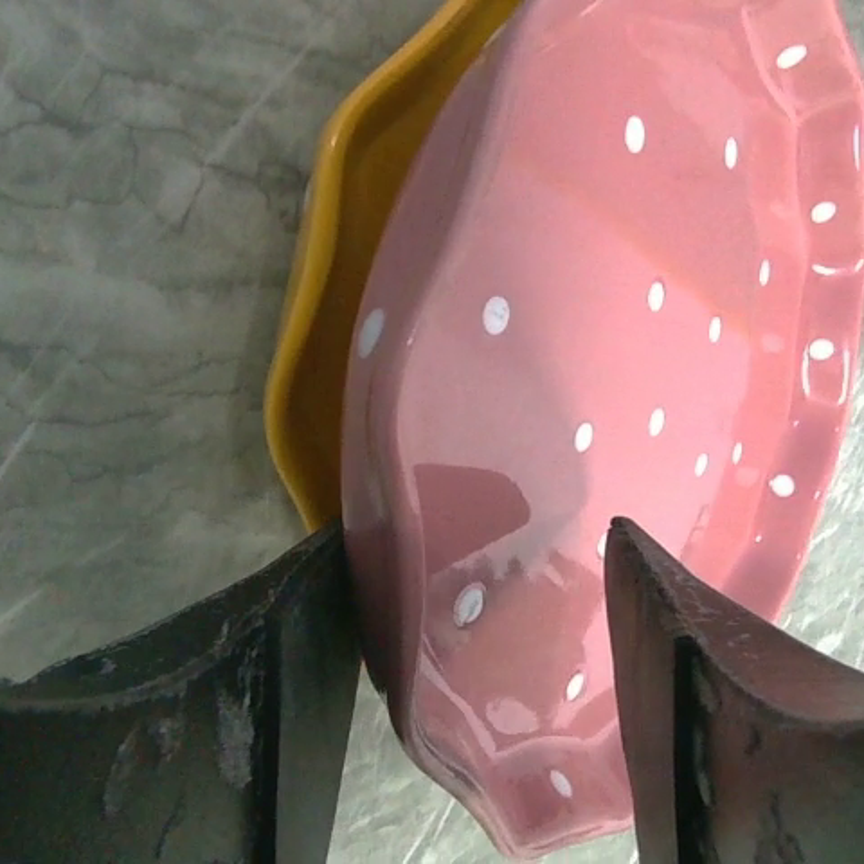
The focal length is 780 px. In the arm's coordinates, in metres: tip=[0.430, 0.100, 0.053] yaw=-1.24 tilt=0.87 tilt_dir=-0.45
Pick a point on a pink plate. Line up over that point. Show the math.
Pink plate: pixel (603, 369)
Spot straight below the gripper: (488, 528)
Offset right in the picture ≈ 0.036 m
Offset up in the picture ≈ 0.025 m
Picture right, in the arm's axes = (cos(yaw), sin(yaw)) = (cos(-1.24), sin(-1.24)) = (0.325, -0.946)
Picture up, in the arm's axes = (-sin(yaw), cos(yaw)) = (0.946, 0.325)
Move = offset right × picture right + offset up × picture up = 0.036 × (0.325, -0.946) + 0.025 × (0.946, 0.325) = (0.035, -0.026) m
Target = tip + move = (0.430, 0.100) + (0.035, -0.026) = (0.465, 0.074) m
Length of the move = √(0.035² + (-0.026)²) = 0.044 m
Lined up to begin with (within 0.02 m)? 0.044 ≥ 0.02, so no
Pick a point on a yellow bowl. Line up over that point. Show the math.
Yellow bowl: pixel (380, 121)
Spot straight below the gripper: (488, 528)
Offset right in the picture ≈ -0.013 m
Offset up in the picture ≈ 0.072 m
Picture right, in the arm's axes = (cos(yaw), sin(yaw)) = (cos(-1.24), sin(-1.24)) = (0.325, -0.946)
Picture up, in the arm's axes = (-sin(yaw), cos(yaw)) = (0.946, 0.325)
Move = offset right × picture right + offset up × picture up = -0.013 × (0.325, -0.946) + 0.072 × (0.946, 0.325) = (0.064, 0.036) m
Target = tip + move = (0.430, 0.100) + (0.064, 0.036) = (0.494, 0.136) m
Length of the move = √(0.064² + 0.036²) = 0.073 m
Lined up to begin with (within 0.02 m)? 0.073 ≥ 0.02, so no
